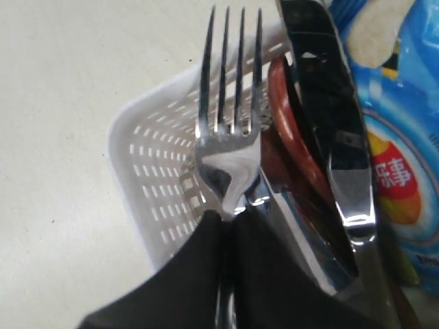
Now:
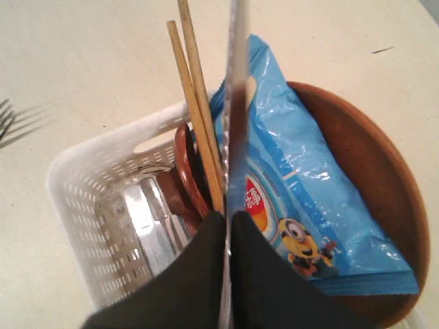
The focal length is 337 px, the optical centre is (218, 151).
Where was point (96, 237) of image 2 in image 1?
[178, 208]
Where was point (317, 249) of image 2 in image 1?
out of view
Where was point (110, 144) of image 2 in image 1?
[181, 91]
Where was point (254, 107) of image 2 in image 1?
[423, 9]
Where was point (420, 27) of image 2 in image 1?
out of view
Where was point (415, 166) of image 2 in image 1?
out of view
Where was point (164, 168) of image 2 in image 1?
[260, 120]
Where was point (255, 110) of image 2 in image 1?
[425, 15]
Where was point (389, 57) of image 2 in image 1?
out of view
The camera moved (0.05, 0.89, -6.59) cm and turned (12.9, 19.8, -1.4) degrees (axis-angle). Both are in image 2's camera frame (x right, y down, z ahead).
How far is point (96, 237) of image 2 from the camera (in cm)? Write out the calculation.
Same point in image 1: (178, 208)
Lens distortion: small
With the camera's turn undone = (178, 208) rotated by (-12.9, -19.8, 1.4) degrees = (38, 300)
Parallax in y = 300 - 237 = 63 px
Pixels from centre = 300 - 151 = 149 px
Depth = (focal length * move down - pixels from centre * move ahead) / parallax = (337 * 0.89 - 149 * (-6.59)) / 63 = (299.93 - (-981.91)) / 63 = 1281.84 / 63 = 20.3 cm
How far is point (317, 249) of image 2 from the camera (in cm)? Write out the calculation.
Same point in image 1: out of view, so can't triangulate
Depth by eye: about 16.7 cm
